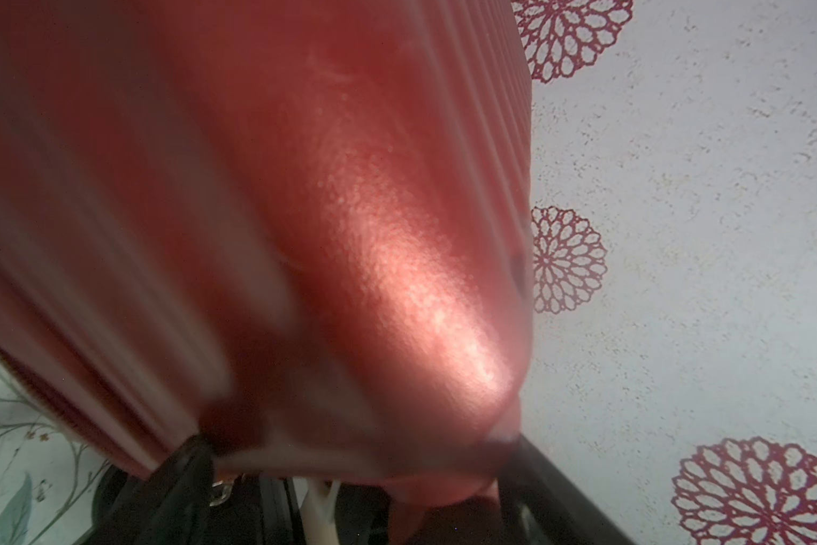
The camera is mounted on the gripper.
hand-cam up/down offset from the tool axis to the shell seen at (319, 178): 0.07 m up
